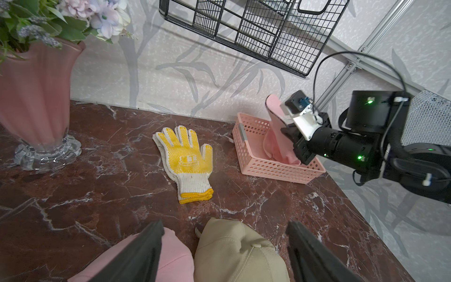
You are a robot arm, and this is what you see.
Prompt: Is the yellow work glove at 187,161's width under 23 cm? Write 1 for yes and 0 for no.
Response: 1

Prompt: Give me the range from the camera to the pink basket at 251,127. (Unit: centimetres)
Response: 62.4

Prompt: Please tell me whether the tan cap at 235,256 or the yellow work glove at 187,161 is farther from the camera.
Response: yellow work glove

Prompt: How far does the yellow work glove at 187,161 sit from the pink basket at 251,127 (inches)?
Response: 11.9

